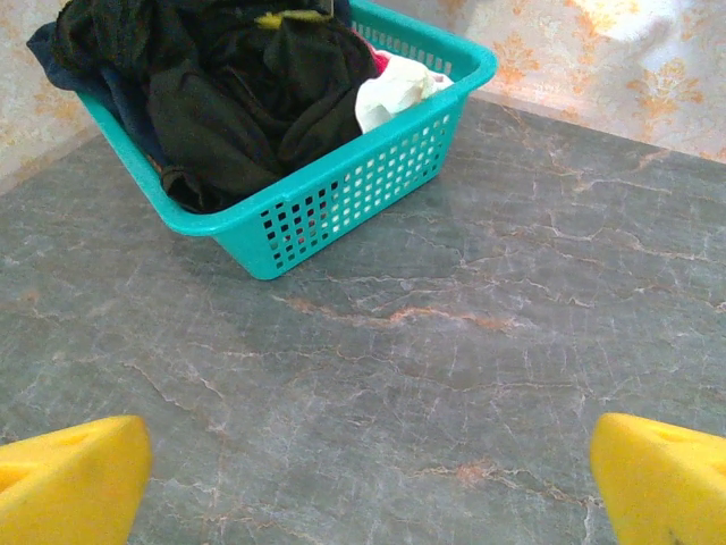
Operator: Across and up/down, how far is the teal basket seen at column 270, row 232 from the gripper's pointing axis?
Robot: The gripper should go 6.5 centimeters to the left and 3.4 centimeters down.
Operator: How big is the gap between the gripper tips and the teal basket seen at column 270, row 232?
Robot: 21.9 centimeters in a straight line.
